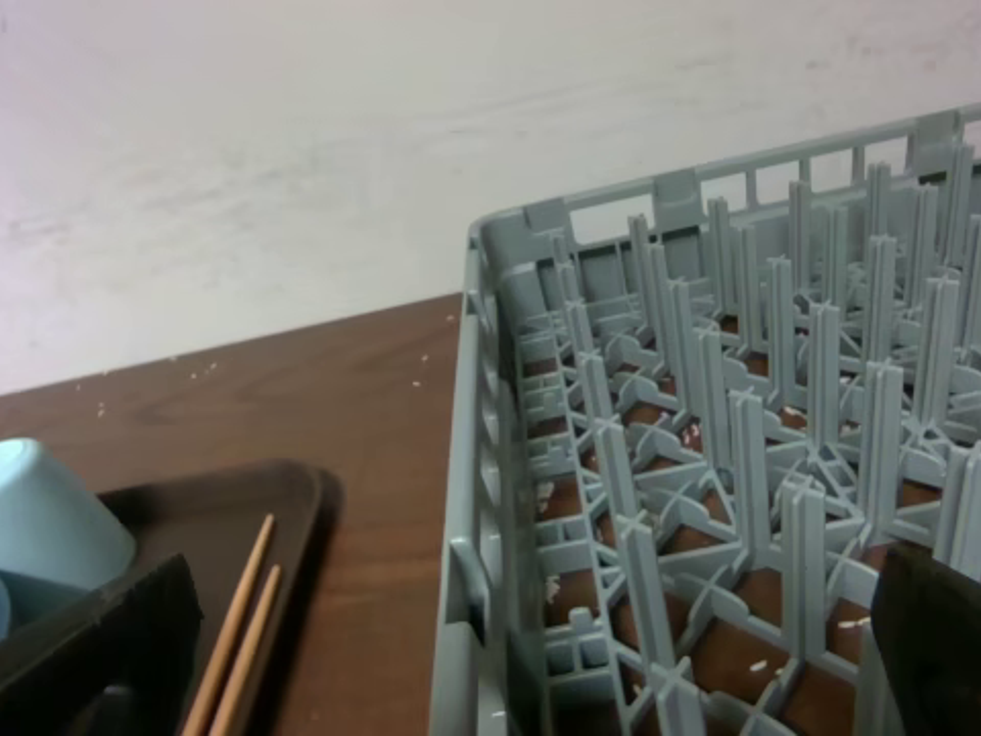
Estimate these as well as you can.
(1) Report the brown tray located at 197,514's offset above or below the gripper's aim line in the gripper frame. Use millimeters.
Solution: 180mm down
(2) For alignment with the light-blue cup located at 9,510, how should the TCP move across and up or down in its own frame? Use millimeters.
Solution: 261mm to the left and 127mm down
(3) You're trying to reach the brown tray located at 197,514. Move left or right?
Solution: left
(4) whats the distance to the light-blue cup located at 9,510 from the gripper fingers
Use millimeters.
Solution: approximately 346mm
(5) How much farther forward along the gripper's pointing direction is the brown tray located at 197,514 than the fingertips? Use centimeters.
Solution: approximately 25.7cm
